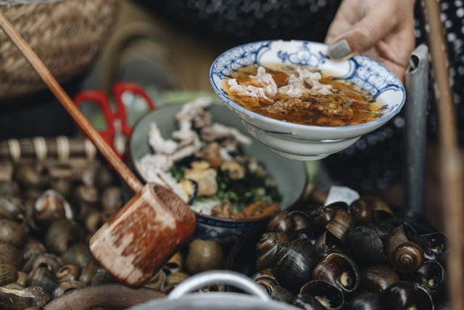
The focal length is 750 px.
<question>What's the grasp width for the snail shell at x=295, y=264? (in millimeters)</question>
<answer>I'd put it at 40 mm.</answer>
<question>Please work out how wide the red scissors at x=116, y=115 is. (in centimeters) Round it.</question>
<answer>The red scissors at x=116, y=115: about 9 cm.</answer>
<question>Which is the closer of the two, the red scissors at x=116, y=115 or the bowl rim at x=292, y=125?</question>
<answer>The bowl rim is the nearer one.</answer>
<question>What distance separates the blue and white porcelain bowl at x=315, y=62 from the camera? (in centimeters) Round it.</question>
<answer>Estimated at 66 cm.</answer>
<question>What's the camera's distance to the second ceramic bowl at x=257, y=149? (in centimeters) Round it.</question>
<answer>Close to 83 cm.</answer>
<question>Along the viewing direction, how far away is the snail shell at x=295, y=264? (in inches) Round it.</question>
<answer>22 in, roughly.</answer>
